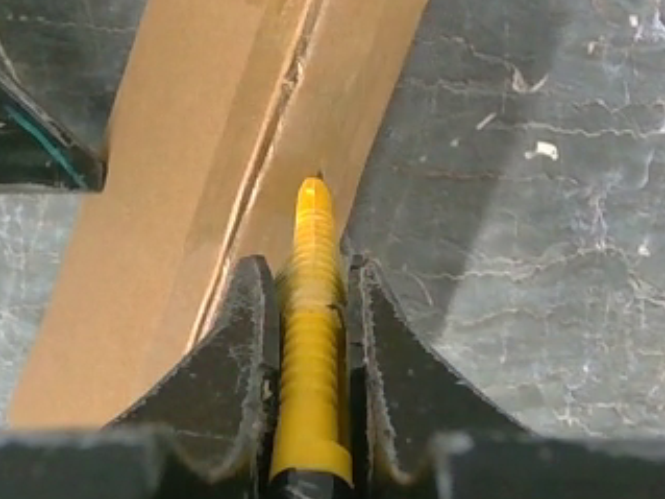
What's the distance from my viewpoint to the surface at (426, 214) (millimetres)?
293 millimetres
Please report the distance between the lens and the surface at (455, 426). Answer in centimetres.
8.0 centimetres
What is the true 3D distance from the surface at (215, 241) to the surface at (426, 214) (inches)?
3.9 inches
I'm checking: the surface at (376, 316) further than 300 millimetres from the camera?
no
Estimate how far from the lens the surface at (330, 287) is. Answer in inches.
5.4 inches
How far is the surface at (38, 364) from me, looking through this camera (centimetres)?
31.4 centimetres
